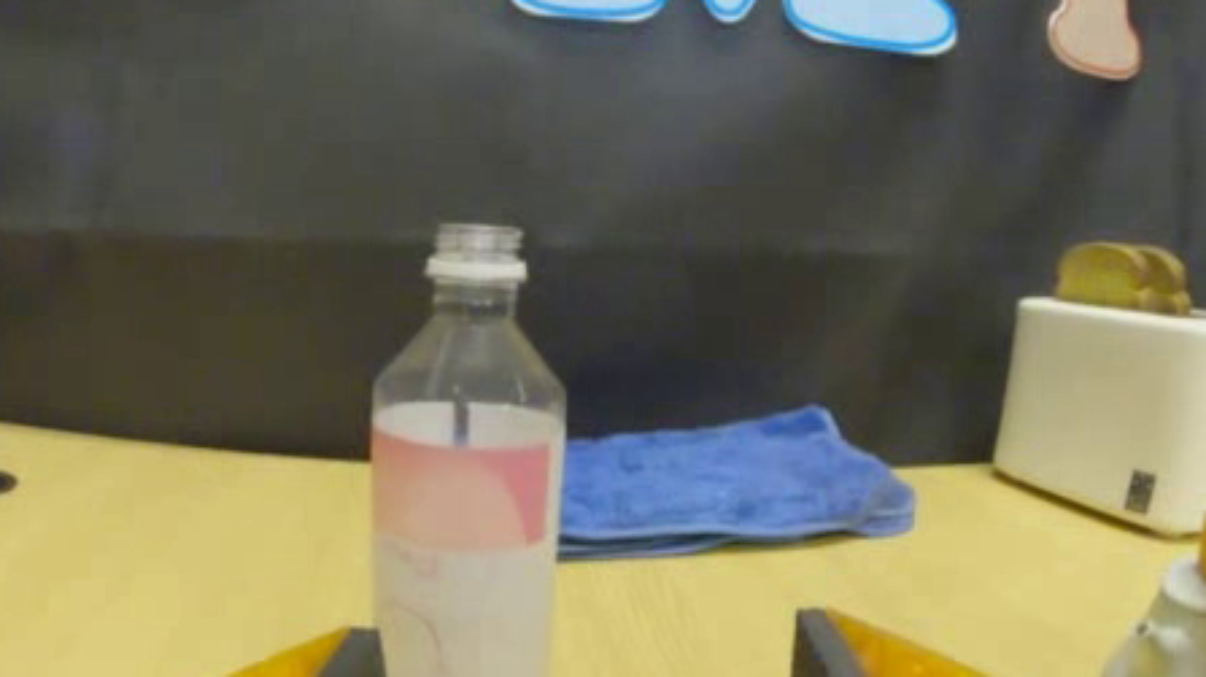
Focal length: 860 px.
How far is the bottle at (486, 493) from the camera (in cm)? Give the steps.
Actual size ≈ 5.8 cm
Opposite edges: (373, 493), (559, 493)
Size in the image = 559 - 373 = 186 px
Depth = focal length * actual size / size in the image = 860 * 5.8 / 186 = 26.8 cm
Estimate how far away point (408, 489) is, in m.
0.252
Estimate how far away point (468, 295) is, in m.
0.273
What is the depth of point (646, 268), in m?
0.637
